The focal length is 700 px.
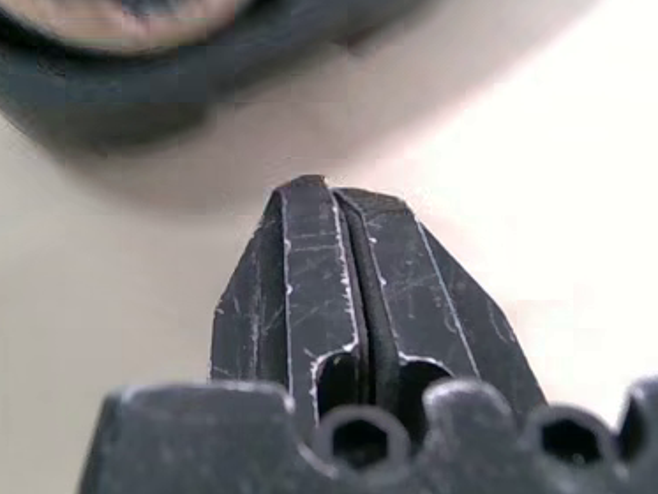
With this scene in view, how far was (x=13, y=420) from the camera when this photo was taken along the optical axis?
10.6 cm

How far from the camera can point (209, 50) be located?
0.10 m

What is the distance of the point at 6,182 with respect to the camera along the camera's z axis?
0.12 metres

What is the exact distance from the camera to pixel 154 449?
0.151 feet

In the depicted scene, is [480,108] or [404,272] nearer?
[404,272]

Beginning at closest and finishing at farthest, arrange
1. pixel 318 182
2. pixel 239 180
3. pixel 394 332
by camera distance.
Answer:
pixel 394 332 < pixel 318 182 < pixel 239 180

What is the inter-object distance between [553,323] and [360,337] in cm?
6.7

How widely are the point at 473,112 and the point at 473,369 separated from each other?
79mm

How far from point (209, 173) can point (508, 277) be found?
5.5 centimetres

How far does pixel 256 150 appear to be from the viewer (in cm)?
12.5

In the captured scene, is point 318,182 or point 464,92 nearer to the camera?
point 318,182

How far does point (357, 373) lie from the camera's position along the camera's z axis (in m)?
0.07

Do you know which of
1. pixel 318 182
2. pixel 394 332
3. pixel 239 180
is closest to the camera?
pixel 394 332

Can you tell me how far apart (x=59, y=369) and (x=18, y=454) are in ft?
0.04

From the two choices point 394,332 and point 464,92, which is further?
point 464,92

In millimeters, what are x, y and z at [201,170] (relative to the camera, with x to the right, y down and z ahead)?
(-22, -14, 122)

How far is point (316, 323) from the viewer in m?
0.07

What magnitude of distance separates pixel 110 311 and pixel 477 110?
7.5cm

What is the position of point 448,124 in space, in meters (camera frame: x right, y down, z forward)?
(0.022, -0.023, 0.130)

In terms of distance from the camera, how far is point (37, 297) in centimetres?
11.2

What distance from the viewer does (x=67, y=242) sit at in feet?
0.38

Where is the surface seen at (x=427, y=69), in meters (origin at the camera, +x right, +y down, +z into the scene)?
(0.019, -0.034, 0.133)
